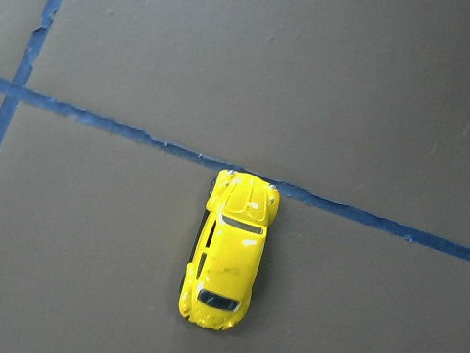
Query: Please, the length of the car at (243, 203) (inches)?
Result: 4.2 inches.
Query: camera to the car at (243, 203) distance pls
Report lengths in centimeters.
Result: 30.8 centimeters.
